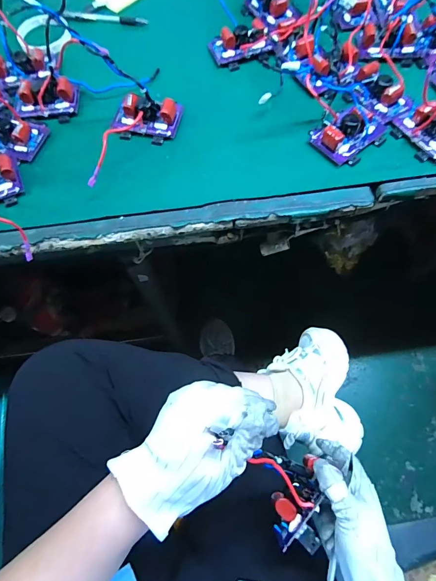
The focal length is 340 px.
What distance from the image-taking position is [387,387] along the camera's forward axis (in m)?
1.053

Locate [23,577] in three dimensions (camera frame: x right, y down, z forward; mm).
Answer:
(-150, 222, 266)

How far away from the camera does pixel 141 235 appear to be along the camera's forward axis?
0.462 meters

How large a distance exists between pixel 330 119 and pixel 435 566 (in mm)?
988

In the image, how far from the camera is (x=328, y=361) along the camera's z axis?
0.602 m

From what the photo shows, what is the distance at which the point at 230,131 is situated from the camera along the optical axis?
52.6 centimetres

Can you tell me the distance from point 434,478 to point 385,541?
32.76 inches

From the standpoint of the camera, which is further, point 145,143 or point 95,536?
point 145,143

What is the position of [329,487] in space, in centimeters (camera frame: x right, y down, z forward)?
(10.8, 19.1, 33.1)

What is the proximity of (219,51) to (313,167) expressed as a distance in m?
0.274

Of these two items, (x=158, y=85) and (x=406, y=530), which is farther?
(x=406, y=530)

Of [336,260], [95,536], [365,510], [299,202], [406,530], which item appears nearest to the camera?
[95,536]

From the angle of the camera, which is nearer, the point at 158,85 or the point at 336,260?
the point at 158,85

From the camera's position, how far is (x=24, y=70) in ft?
1.848

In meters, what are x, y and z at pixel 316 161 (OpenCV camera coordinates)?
(0.140, -0.183, 0.491)

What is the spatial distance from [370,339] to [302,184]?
0.867 m

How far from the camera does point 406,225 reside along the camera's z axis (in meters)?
1.094

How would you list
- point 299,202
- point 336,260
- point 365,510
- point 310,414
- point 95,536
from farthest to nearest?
point 336,260 > point 310,414 > point 299,202 > point 365,510 > point 95,536

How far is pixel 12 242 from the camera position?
45.8 centimetres

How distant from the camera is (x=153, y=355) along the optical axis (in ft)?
1.708

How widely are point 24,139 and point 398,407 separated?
44.13 inches

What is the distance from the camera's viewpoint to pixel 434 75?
54.6 cm

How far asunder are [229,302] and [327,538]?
35.01 inches
